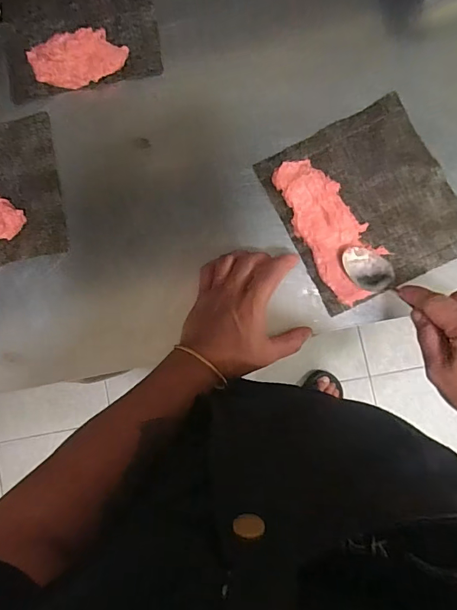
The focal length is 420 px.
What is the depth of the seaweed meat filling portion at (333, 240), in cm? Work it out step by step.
Edge pixels: (282, 162), (375, 294)
Real size ≈ 18.4 cm
Apparent size = √((375 − 282)² + (294 − 162)²) = 161 px
Depth = focal length × real size / apparent size = 420 × 18.4 / 161 = 48.0 cm
